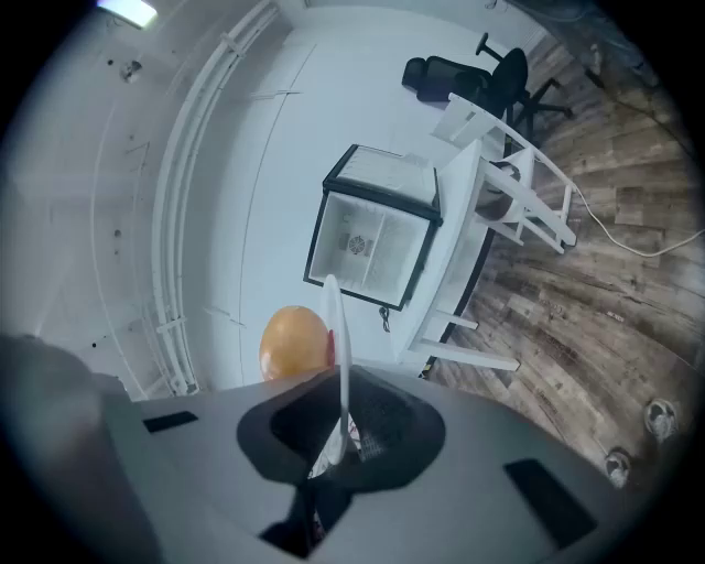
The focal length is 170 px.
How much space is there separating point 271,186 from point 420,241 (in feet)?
4.191

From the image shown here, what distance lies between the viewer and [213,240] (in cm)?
138.7

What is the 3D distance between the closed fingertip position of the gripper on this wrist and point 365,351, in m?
1.462

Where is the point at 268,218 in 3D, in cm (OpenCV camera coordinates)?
(-69.9, -54.8, 128.4)

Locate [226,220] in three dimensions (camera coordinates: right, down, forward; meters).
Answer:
(-1.182, -0.594, 1.324)

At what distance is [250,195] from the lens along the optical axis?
4.083ft

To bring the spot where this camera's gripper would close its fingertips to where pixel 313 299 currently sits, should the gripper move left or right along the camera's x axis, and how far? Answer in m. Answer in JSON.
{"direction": "left", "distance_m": 0.316}

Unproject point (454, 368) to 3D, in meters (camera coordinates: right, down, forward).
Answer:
(0.818, 0.673, 1.111)

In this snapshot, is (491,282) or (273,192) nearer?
(491,282)

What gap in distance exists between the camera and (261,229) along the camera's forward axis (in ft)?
4.316

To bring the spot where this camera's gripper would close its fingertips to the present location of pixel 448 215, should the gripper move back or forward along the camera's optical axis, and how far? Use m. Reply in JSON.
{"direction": "forward", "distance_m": 0.418}

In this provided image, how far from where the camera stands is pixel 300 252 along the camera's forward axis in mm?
1331

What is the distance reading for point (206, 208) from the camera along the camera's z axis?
4.265ft

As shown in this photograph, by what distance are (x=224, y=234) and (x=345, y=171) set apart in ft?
4.658

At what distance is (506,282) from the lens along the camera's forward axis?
35.15 inches

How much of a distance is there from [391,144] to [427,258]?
1014 millimetres

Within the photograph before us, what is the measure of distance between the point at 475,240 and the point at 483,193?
0.586 m

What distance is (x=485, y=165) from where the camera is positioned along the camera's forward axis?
41.1 centimetres

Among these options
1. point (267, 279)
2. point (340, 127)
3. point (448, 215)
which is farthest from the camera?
point (267, 279)

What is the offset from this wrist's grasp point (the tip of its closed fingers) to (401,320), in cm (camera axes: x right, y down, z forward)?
(23.6, 11.3, 61.9)

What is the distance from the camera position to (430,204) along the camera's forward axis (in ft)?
1.799

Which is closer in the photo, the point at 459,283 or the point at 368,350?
the point at 459,283

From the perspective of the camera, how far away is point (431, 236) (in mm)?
603

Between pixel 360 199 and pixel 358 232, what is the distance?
236mm

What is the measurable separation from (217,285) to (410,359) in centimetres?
210.4

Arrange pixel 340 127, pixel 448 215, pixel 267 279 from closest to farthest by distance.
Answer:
1. pixel 448 215
2. pixel 340 127
3. pixel 267 279
